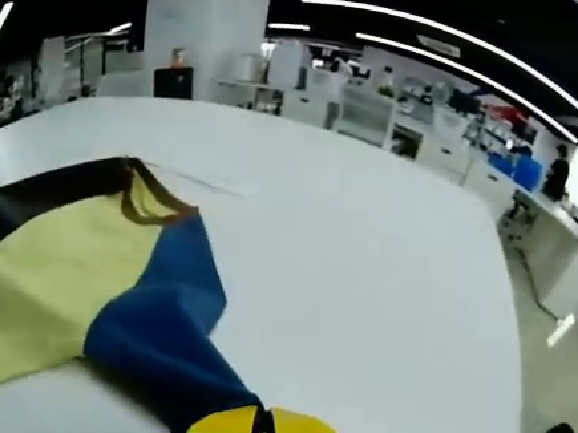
Prompt: Depth to the blue sleeve located at (x=154, y=335), please.
Response: Estimated at 15.4 centimeters.

Prompt: Depth to point (x=342, y=363), please.
Response: Estimated at 18.7 centimeters.

Prompt: Depth to point (x=65, y=68), please.
Response: Estimated at 350.8 centimeters.

Prompt: Depth to point (x=33, y=355), please.
Response: Estimated at 12.8 centimeters.

